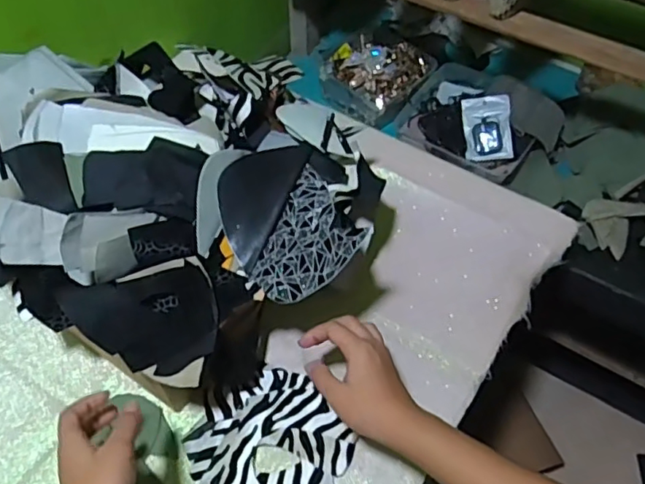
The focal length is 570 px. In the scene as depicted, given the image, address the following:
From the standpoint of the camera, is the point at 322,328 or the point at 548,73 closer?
the point at 322,328

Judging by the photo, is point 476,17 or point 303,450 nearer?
point 303,450

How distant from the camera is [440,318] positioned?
2.142 feet

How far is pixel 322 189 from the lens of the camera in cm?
55.2

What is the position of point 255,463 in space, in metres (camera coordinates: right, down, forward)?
(-0.065, 0.216, 0.554)

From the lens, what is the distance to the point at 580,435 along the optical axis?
1.319 meters

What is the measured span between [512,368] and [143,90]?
1.055m

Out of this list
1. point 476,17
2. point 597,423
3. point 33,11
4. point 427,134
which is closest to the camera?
point 33,11

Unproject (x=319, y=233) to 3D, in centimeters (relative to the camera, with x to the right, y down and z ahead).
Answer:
(-0.3, -0.7, 52.8)

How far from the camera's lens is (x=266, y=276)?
0.533 metres

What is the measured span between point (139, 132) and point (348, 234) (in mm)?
224

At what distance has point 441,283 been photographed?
2.204 feet

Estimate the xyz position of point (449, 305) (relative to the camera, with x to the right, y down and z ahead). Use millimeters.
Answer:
(144, 72, 660)

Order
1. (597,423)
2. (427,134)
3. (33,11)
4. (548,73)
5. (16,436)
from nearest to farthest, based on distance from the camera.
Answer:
(16,436) < (33,11) < (427,134) < (548,73) < (597,423)

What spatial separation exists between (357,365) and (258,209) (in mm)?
183

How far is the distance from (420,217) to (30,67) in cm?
45.4

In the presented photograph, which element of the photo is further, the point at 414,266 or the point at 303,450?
the point at 414,266

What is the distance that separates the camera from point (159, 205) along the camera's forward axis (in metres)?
0.529

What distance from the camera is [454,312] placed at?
25.84 inches

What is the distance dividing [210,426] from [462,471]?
0.261 m

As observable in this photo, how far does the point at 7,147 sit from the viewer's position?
52.5 cm

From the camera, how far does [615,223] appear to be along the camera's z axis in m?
0.842

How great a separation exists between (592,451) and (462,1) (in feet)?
3.412
